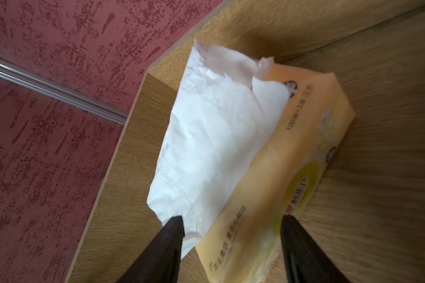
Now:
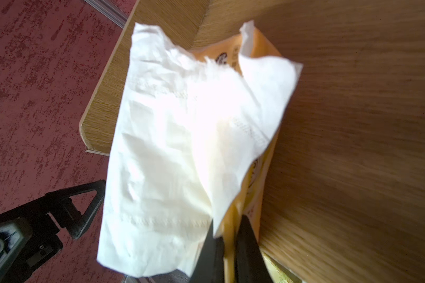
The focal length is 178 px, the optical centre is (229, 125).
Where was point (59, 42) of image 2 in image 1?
[63, 154]
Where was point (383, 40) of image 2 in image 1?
[351, 170]
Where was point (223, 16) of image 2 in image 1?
hidden
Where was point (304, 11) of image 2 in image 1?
hidden
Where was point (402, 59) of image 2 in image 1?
[377, 197]
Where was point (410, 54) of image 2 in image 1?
[383, 191]
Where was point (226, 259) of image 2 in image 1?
moved
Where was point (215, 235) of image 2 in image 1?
moved
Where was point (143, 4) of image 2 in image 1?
[127, 137]
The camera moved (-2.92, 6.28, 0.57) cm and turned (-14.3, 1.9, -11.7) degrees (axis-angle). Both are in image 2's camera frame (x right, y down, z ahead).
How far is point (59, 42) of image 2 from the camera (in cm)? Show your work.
Match in image 1: (63, 154)
Lens distortion: small, but non-square pixels can throw off triangulation
Estimated depth: about 49.3 cm
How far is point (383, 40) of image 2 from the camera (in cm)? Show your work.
Match in image 1: (351, 170)
Lens distortion: small, but non-square pixels can throw off triangulation
Estimated depth: about 11.3 cm
